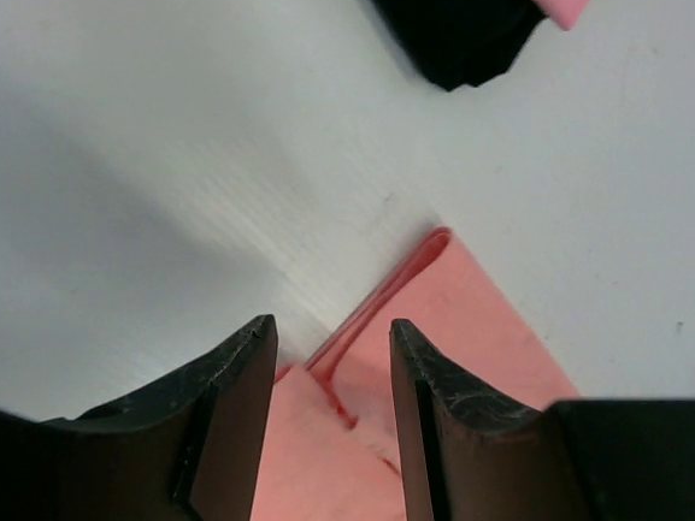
Input: How much distance separates the camera from the black shirt at (454, 31), in centimetres?
Output: Roughly 19.8 cm
Input: Is the spot at (268, 12) nearer than 50 cm to the camera or not? Write 1 for yes and 0 for no.
Output: 1
Input: Report the depth value at the spot at (457, 347). I need it in centimetres.
Output: Roughly 25.9 cm
Input: Report the depth value at the spot at (352, 214). I need it in centimetres.
Output: Roughly 22.0 cm
Input: Am I right that the spot at (318, 18) is closer to the camera than the spot at (467, 447), or not? Write 1 for yes and 0 for no.
Output: 0
Input: Along the viewing direction, how far away is the spot at (502, 333), in centimetres?
Output: Roughly 27.3 cm
